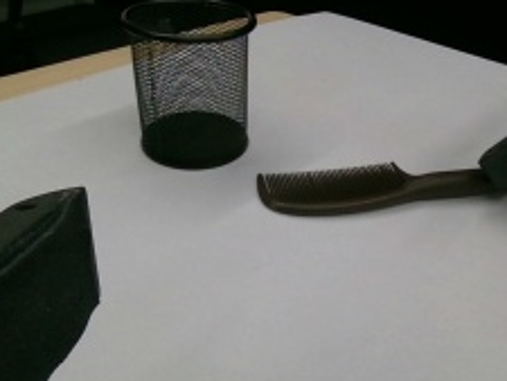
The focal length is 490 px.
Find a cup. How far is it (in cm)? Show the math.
Location: (201, 98)
Edges: (136, 83), (246, 83)
Apparent size = 246 − 136 = 110 px
Real size ≈ 7.5 cm
Distance from the camera = focal length × real size / apparent size = 490 × 7.5 / 110 = 33.4 cm
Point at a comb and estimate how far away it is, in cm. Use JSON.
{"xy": [343, 190], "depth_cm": 34.2}
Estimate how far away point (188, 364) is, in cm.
23.0
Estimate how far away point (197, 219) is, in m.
0.315
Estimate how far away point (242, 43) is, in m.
0.326
